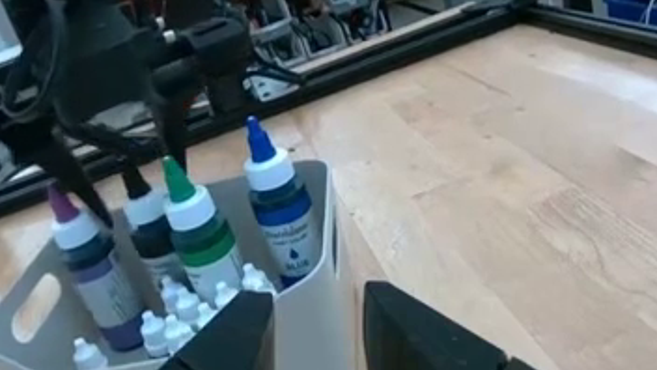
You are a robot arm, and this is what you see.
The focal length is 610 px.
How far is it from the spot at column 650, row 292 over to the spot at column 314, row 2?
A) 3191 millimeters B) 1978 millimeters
B) 1978 millimeters

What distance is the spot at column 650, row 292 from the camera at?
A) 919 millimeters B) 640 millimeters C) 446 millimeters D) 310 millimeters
D) 310 millimeters

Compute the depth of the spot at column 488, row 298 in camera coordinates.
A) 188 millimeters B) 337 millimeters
B) 337 millimeters

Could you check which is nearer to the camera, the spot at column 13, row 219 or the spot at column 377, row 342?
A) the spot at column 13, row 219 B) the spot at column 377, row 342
B) the spot at column 377, row 342

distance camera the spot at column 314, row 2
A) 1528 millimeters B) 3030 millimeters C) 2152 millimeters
C) 2152 millimeters

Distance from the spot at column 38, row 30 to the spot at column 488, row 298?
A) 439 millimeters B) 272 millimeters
B) 272 millimeters

